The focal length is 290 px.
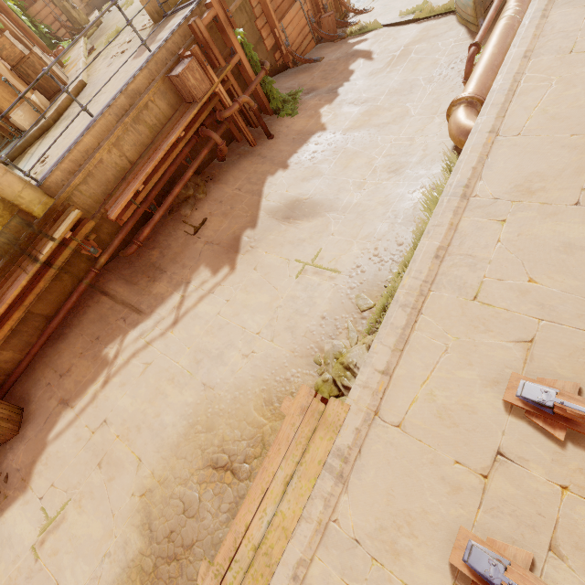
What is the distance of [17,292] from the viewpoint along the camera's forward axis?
5.25m

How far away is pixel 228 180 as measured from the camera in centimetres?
791

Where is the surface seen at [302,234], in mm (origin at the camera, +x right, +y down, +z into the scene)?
(205, -1240, 6250)

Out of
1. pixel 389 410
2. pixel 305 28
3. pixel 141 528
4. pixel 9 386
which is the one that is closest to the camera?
pixel 389 410

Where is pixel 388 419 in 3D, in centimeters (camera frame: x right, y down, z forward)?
(102, 134, 310)

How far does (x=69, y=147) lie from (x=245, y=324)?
5.07 m

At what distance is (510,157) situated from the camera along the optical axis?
387 cm

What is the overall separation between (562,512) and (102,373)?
662cm

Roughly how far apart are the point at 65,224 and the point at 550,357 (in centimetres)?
764

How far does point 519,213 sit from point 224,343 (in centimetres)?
471

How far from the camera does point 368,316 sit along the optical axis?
448 cm

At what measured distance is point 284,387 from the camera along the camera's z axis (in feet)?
14.4

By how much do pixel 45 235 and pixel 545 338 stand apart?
815 cm

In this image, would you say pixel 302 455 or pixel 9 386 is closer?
pixel 302 455

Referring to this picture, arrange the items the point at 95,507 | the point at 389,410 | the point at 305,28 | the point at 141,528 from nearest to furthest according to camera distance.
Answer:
the point at 389,410, the point at 141,528, the point at 95,507, the point at 305,28

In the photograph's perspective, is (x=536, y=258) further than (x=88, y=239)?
No

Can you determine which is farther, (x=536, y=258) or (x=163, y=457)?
(x=163, y=457)

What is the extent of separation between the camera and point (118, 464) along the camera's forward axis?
4.57 metres

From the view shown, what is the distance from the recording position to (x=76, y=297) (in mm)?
6469

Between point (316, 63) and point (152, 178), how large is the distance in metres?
8.07

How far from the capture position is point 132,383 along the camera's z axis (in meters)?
5.28

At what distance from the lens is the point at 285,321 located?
16.8ft

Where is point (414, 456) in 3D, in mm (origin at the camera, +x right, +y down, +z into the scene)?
(1191, 1602, 2855)
